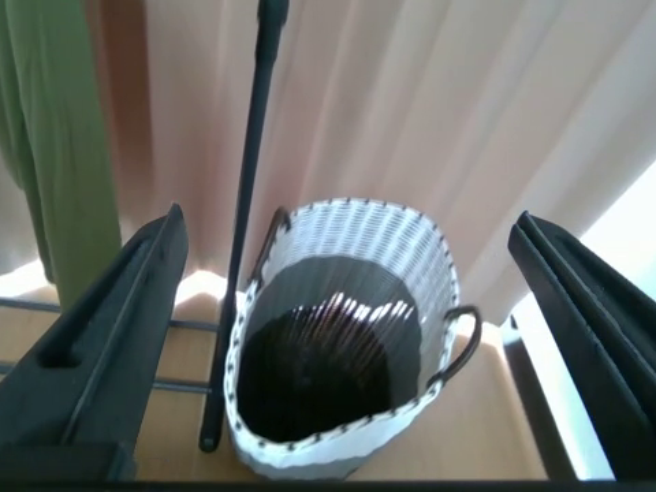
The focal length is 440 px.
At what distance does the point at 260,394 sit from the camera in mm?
874

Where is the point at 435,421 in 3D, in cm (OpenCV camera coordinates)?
(24.6, 40.3, 101.7)

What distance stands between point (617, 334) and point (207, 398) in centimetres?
87.3

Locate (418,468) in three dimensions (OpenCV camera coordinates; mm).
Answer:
(194, 474, 943)

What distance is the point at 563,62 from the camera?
79.4 cm

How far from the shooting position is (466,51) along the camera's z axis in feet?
2.51

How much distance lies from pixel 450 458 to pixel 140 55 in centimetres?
98.9

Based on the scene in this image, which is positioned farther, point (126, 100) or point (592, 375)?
point (126, 100)

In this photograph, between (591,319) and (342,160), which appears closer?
(591,319)

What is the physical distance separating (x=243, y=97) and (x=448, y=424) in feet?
2.73

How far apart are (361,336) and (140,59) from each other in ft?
2.19

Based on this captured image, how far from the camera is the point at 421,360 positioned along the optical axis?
0.76 meters

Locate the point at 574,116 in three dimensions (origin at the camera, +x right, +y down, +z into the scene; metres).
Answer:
(0.493, -0.258, 0.889)

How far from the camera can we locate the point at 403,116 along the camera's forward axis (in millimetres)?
854

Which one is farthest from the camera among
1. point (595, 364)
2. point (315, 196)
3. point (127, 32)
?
point (315, 196)

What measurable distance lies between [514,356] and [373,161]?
663mm

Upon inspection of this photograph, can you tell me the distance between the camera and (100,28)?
2.110 feet

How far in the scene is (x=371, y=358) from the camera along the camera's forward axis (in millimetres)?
944

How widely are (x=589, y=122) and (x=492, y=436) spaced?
2.348ft

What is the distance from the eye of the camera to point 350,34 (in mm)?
742

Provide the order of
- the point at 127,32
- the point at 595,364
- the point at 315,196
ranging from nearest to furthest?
the point at 595,364, the point at 127,32, the point at 315,196

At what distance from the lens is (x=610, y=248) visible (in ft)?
3.37

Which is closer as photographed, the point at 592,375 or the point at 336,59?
the point at 592,375
